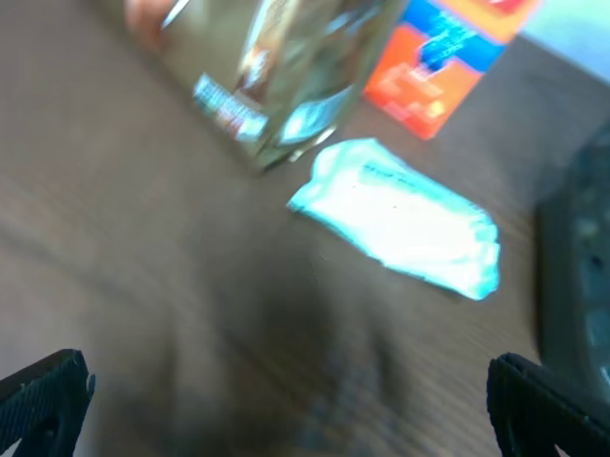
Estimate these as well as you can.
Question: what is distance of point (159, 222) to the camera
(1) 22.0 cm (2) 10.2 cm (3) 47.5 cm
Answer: (1)

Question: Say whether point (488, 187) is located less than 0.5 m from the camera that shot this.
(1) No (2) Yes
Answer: (2)

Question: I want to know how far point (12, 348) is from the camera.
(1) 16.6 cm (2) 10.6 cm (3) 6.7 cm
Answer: (1)

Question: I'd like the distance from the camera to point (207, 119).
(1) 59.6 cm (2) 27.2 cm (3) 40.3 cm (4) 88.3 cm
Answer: (2)

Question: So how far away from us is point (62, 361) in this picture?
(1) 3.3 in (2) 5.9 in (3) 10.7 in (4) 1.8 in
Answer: (1)

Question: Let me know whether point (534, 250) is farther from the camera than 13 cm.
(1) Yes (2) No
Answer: (1)

